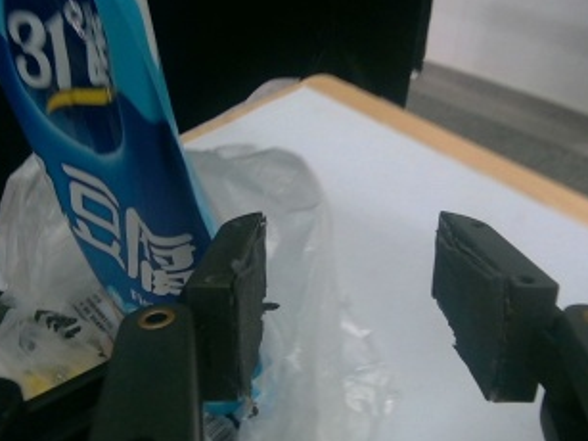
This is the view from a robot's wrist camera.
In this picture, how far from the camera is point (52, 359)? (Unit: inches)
11.0 inches.
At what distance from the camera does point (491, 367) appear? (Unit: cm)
Around 7.3 centimeters.
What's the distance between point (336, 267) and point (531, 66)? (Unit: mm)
It comes to 1582 millimeters.
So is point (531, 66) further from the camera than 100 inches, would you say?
nope
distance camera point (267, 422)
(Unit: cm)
The camera is 24.3 centimeters from point (267, 422).
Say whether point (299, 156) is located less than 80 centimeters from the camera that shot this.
yep
